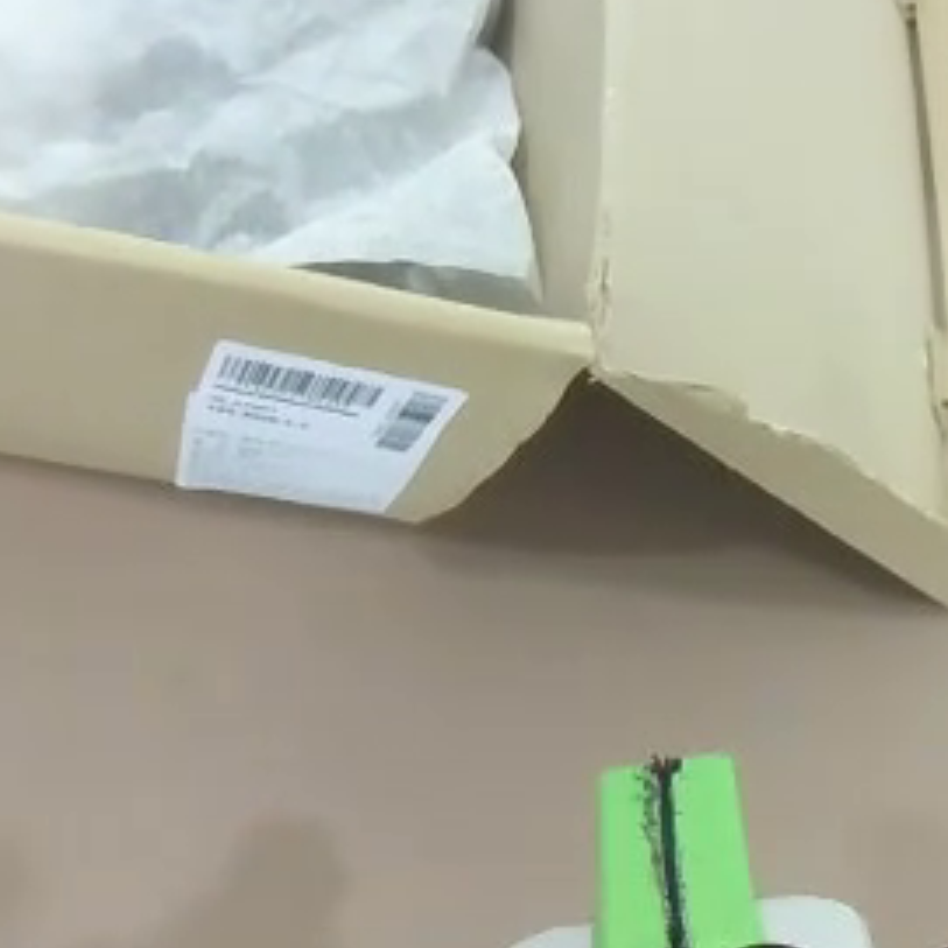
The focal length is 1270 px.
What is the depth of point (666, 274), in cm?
26.0
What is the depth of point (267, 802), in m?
0.293
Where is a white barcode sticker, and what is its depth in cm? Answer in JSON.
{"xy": [323, 425], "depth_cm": 25.6}
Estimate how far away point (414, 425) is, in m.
0.254
